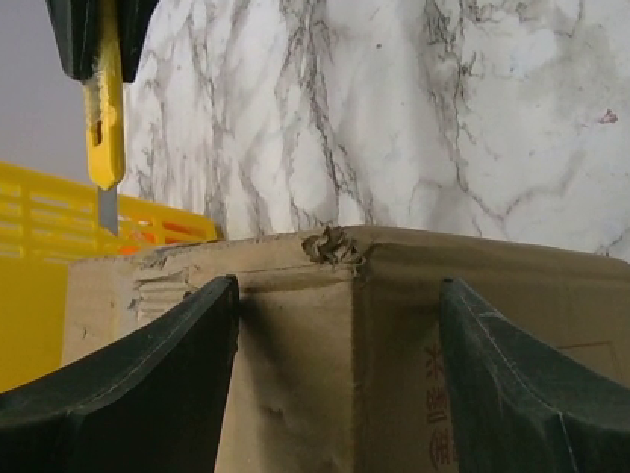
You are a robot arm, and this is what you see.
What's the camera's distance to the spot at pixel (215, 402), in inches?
From the lens, the spot at pixel (215, 402) is about 5.0 in away.
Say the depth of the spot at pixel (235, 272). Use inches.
The spot at pixel (235, 272) has a depth from the camera of 6.4 in.
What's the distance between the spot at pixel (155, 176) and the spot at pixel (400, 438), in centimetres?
The real-world distance between the spot at pixel (155, 176) and the spot at pixel (400, 438) is approximately 55.7 cm.
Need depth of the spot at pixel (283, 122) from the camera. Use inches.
The spot at pixel (283, 122) appears at a camera distance of 18.7 in.
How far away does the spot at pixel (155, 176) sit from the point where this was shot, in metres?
The camera is separated from the spot at pixel (155, 176) by 0.648 m.
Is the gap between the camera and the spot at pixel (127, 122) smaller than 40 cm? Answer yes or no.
No.
